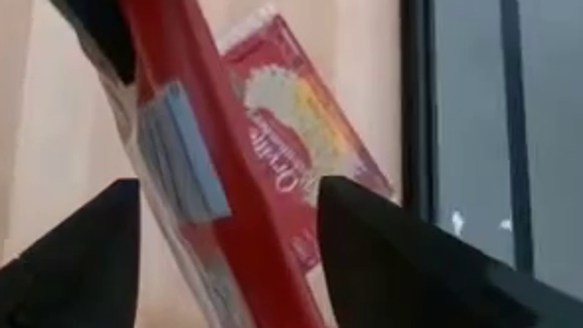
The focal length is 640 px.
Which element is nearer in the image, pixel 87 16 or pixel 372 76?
pixel 87 16

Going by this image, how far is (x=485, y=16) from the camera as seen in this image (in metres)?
1.877

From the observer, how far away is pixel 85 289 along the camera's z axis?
65 mm

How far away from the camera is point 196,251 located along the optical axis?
13.9 centimetres

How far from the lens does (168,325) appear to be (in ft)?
1.359

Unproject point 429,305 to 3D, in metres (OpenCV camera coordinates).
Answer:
(0.014, 0.015, 0.075)

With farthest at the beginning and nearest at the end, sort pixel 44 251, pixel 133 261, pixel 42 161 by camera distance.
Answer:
pixel 42 161, pixel 133 261, pixel 44 251

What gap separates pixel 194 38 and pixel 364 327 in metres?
0.063

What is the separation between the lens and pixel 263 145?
0.448 m

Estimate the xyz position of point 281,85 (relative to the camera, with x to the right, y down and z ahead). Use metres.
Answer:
(-0.008, -0.056, 0.461)

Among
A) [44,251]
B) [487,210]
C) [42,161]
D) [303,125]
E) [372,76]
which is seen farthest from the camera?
[487,210]

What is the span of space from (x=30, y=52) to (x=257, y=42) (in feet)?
0.531

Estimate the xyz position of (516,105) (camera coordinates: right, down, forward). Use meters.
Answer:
(0.605, -0.168, 1.903)

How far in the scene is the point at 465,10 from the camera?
1837mm

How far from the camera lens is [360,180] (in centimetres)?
48.8

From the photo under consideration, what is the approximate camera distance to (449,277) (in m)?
0.075

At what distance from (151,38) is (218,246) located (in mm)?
44

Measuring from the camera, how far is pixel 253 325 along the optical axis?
0.432ft

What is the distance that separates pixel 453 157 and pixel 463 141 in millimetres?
57

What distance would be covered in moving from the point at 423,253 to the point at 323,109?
0.401m

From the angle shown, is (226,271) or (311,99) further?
(311,99)

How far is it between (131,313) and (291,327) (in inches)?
1.70
